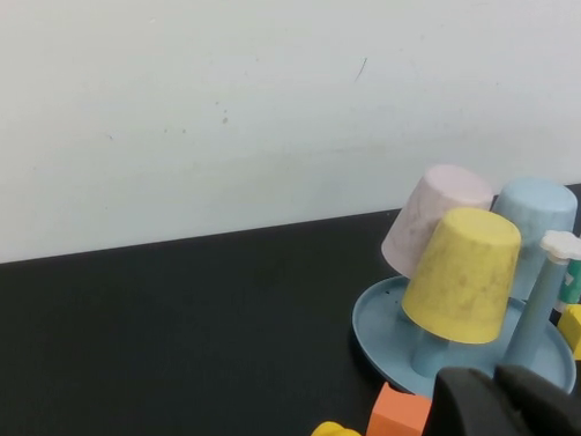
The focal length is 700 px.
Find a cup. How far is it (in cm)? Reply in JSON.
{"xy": [446, 187], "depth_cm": 57.4}
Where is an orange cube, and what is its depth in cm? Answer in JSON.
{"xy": [397, 421], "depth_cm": 49.2}
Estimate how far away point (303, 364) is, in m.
0.583
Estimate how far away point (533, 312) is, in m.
0.553
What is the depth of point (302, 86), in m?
0.708
